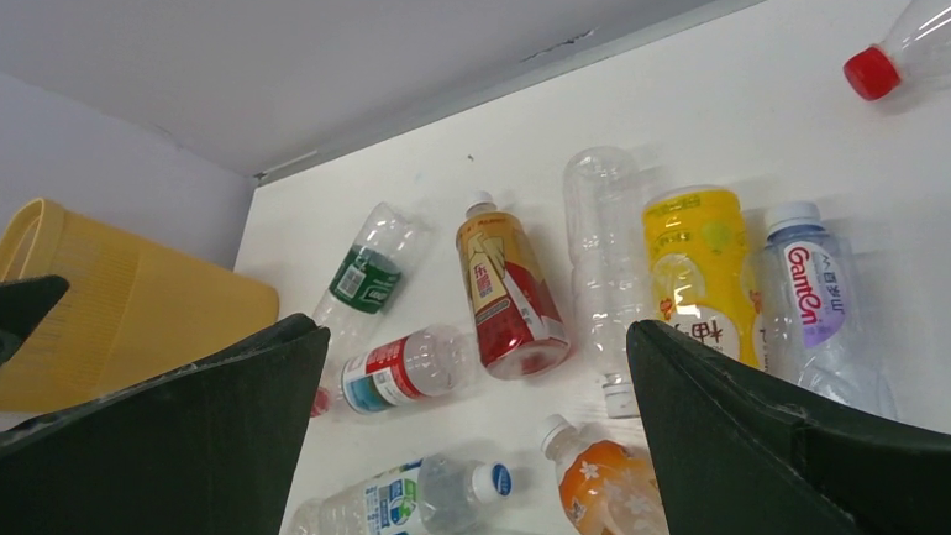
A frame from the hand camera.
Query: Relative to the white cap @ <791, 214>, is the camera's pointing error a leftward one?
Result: yes
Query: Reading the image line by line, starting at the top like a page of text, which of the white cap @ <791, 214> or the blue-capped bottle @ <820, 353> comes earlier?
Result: the white cap
